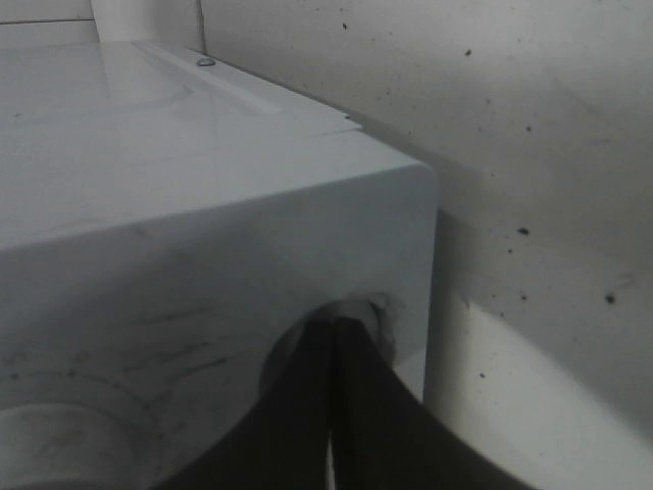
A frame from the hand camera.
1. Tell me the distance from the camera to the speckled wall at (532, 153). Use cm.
11.7
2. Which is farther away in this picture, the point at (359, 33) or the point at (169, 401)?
point at (359, 33)
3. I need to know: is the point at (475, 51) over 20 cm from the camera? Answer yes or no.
no
